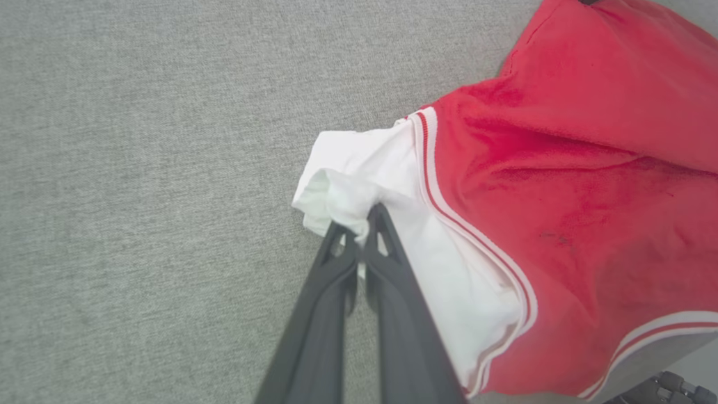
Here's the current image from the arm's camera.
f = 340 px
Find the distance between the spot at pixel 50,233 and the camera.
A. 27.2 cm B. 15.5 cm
B
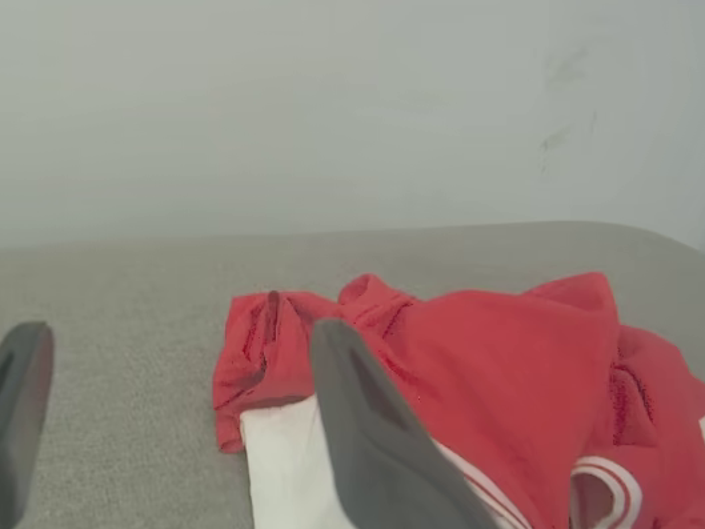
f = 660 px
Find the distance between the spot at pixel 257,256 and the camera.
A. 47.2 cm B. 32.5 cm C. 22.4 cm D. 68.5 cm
A
